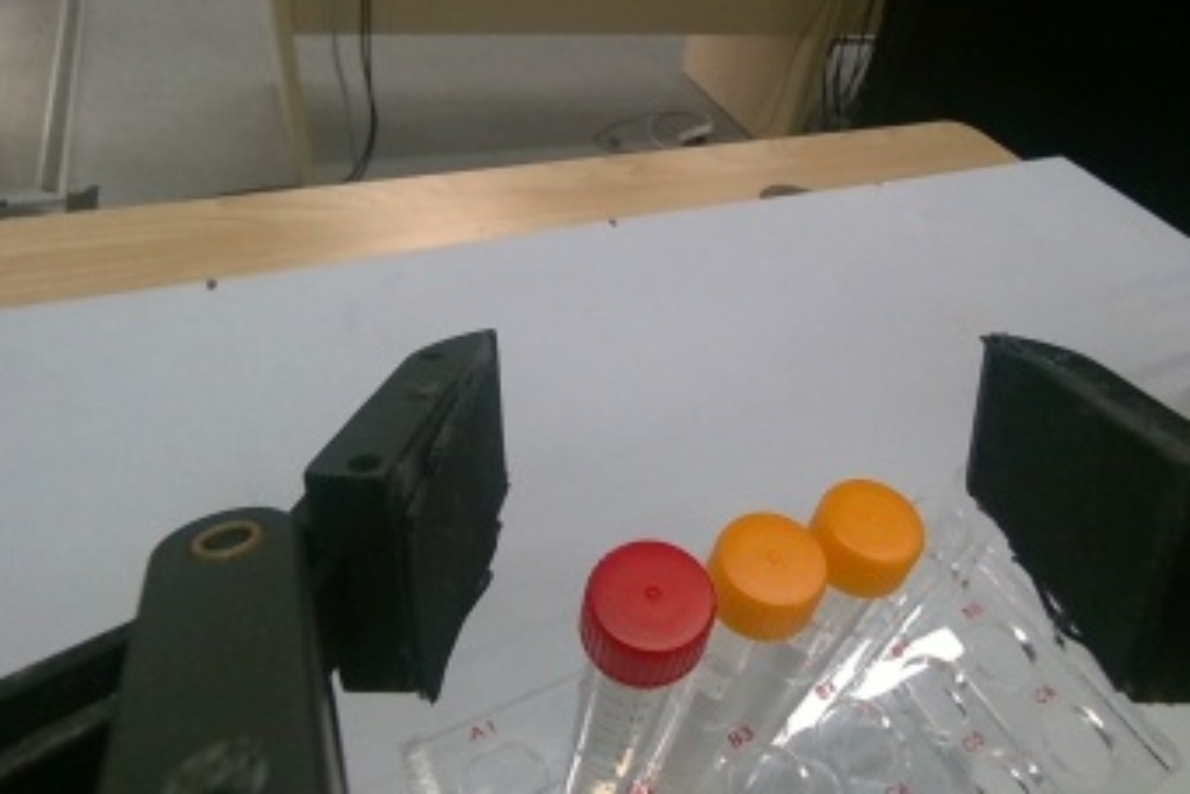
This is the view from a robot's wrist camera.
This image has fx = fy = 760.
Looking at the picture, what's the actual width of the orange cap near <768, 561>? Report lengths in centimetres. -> 1.9 centimetres.
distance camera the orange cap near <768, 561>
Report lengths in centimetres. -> 13.5 centimetres.
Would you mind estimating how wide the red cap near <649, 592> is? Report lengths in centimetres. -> 2.0 centimetres.
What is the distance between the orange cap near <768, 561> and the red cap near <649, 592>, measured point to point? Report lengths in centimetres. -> 2.6 centimetres.
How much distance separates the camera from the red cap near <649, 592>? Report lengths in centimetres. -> 11.9 centimetres.
